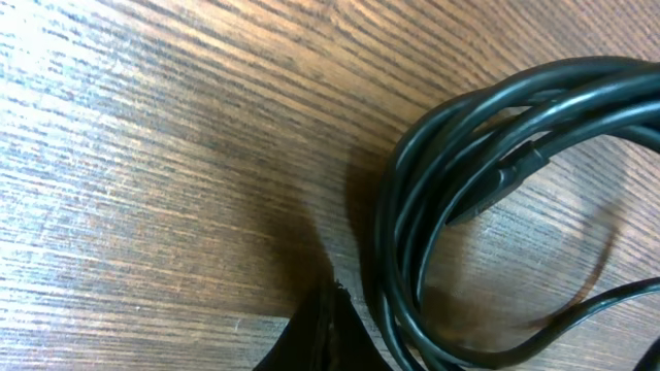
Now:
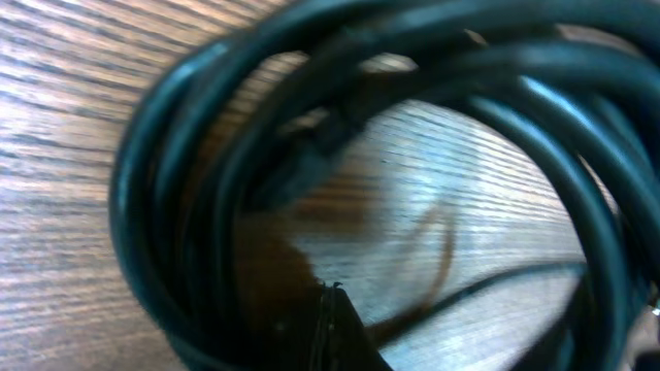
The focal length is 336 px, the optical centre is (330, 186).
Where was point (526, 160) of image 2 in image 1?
out of view
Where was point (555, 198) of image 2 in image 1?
out of view
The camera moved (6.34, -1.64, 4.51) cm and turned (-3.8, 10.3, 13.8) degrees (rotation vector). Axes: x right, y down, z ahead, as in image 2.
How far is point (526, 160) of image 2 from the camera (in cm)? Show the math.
In image 1: out of view, so can't triangulate
Depth by eye: about 15.3 cm
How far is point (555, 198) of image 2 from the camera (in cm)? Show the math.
In image 1: out of view, so can't triangulate
Depth by eye: about 18.1 cm
